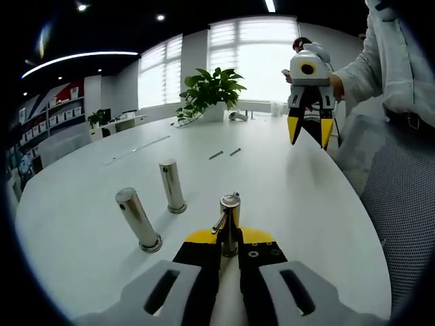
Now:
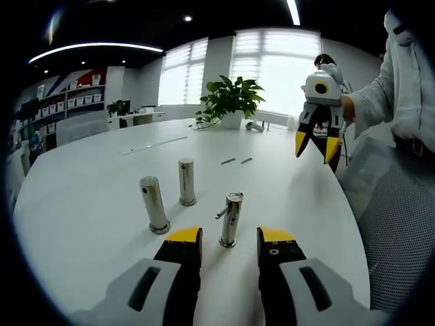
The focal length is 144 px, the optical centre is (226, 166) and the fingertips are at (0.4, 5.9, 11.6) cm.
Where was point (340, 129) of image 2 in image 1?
[332, 109]
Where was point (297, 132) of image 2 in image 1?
[288, 117]
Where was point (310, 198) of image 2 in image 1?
[309, 184]
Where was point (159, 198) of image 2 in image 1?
[142, 212]
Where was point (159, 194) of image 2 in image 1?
[140, 207]
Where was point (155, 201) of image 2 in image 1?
[138, 216]
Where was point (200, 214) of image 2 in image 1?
[193, 221]
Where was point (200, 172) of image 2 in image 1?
[187, 172]
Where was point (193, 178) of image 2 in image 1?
[178, 181]
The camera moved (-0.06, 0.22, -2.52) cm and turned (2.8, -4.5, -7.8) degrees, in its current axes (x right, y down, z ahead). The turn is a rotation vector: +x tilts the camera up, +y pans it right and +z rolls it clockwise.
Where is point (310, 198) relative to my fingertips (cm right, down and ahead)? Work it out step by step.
Match in image 1: (309, 184)
Lens distortion: too large to triangulate
Estimated depth: about 23.5 cm
Right of the camera: about 15.9 cm
Down from the camera: about 6.2 cm
From the fingertips = (right, down, depth) - fingertips = (15.9, 6.2, 23.5) - (0.4, 5.9, 11.6) = (15.5, 0.3, 11.9) cm
Would closing now pinch that exact spot? no
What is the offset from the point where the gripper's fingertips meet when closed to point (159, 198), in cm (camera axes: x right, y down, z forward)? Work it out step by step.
Match in image 1: (142, 212)
Lens distortion: too large to triangulate
Estimated depth: about 13.0 cm
Right of the camera: about -6.8 cm
Down from the camera: about 3.2 cm
From the fingertips = (right, down, depth) - fingertips = (-6.8, 3.2, 13.0) - (0.4, 5.9, 11.6) = (-7.2, -2.7, 1.4) cm
Would closing now pinch that exact spot? no
